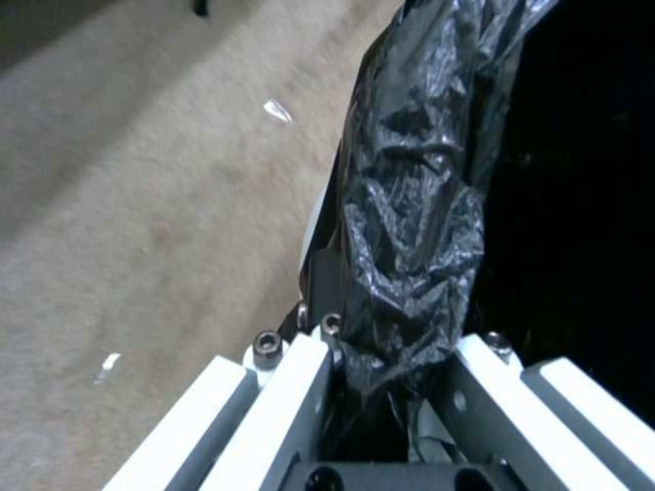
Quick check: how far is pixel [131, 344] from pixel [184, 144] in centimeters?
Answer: 24.5
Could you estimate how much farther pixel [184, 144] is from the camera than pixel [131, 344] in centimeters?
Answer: 11.8
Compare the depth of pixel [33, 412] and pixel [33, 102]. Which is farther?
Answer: pixel [33, 102]
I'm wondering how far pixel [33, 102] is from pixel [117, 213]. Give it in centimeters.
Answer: 17.0
